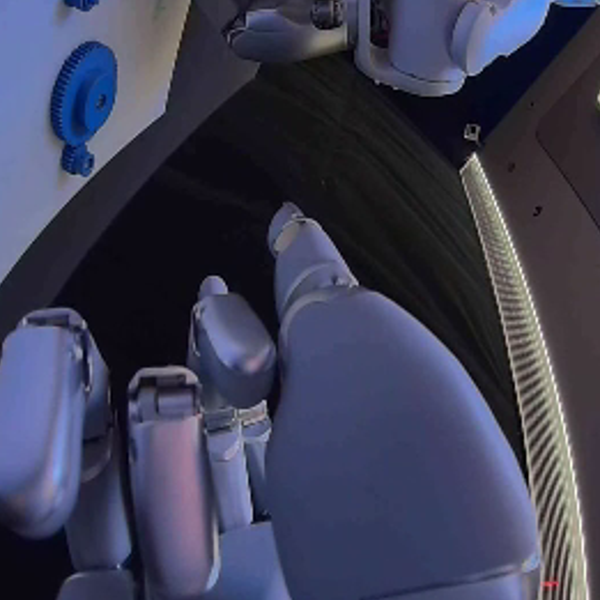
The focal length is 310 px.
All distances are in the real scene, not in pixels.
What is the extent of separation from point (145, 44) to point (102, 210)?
16.4cm

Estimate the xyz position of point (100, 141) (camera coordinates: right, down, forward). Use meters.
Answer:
(-0.175, -0.116, 0.230)

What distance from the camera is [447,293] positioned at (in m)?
1.442

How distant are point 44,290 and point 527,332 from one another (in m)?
2.155

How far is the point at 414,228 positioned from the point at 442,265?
22.0 centimetres

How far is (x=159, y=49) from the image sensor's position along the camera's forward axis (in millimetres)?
247

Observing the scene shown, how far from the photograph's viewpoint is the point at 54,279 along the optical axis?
0.257 metres

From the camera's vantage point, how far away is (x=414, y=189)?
177.0 centimetres

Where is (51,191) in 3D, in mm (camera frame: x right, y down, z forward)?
(-189, -71, 190)

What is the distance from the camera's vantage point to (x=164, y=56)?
262mm

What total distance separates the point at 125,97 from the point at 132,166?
12.5 centimetres

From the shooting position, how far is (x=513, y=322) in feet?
5.633

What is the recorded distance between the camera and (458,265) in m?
1.698

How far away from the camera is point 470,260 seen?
6.147 feet

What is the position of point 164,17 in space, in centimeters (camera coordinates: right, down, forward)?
(-12.0, -20.5, 22.3)

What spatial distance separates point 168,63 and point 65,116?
0.159 metres

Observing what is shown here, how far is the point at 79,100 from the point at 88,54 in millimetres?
25

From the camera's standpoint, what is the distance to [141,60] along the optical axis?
0.229 metres
